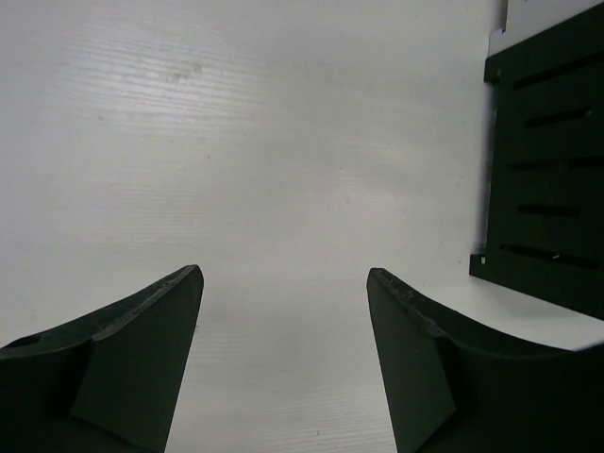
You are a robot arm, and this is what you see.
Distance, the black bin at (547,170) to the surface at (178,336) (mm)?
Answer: 255
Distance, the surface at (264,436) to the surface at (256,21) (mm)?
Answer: 323
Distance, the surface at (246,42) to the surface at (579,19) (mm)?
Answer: 215
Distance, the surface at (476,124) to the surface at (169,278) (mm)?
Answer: 290
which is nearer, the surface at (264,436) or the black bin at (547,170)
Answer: black bin at (547,170)
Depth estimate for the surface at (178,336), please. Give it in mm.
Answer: 123
